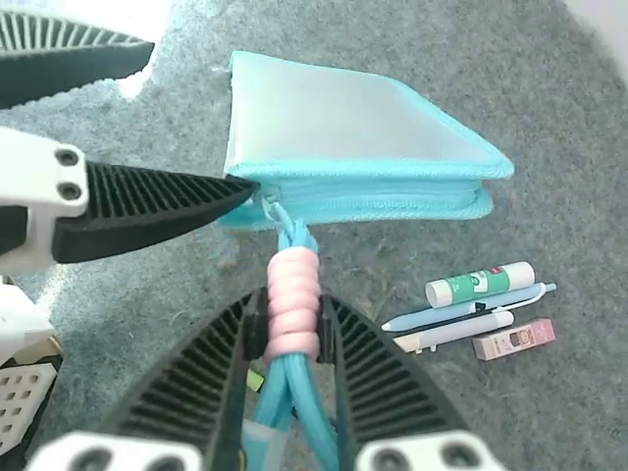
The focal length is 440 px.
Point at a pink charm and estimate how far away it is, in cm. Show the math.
Location: (295, 280)
Edges: (291, 351), (295, 248)
Size in the image = sqrt((295 - 291)**2 + (351 - 248)**2) = 103 px
Physical size ~ 3.1 cm
Distance = focal length * physical size / size in the image = 440 * 3.1 / 103 = 13.2 cm
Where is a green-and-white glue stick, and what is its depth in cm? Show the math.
Location: (480, 283)
Edges: (427, 296), (534, 271)
Size in the image = sqrt((534 - 427)**2 + (296 - 271)**2) = 110 px
Physical size ~ 8.6 cm
Distance = focal length * physical size / size in the image = 440 * 8.6 / 110 = 34.4 cm
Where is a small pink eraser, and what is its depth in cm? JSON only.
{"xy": [515, 339], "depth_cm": 33.2}
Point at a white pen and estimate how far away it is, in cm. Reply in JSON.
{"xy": [453, 333], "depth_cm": 33.1}
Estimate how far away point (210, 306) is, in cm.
31.6
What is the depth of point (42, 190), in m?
0.114
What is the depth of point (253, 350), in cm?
12.0
